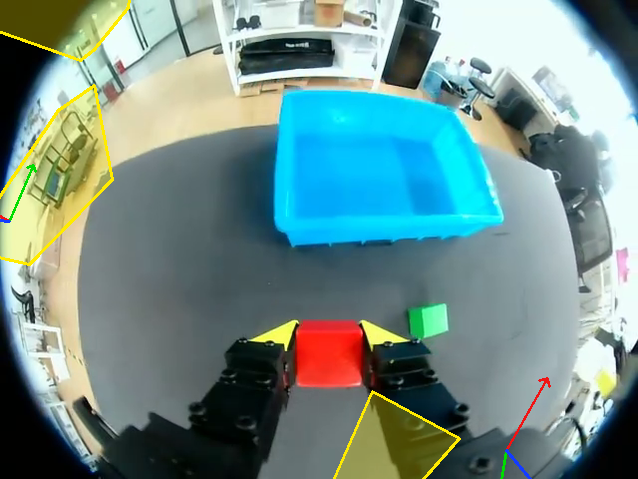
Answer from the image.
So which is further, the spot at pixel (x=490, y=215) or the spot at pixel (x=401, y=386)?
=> spot at pixel (x=490, y=215)
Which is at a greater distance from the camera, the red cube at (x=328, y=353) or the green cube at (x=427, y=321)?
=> green cube
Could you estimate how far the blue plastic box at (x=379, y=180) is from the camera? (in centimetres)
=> 24.0
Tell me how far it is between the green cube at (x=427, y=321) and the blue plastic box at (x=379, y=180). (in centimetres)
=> 16.7
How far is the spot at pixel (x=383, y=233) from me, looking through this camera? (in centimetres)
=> 18.9
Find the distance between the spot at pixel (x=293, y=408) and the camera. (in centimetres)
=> 16.8
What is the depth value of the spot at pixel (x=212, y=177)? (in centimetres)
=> 23.4
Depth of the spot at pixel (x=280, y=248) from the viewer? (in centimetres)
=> 21.5
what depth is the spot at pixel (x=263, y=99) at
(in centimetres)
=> 122.1
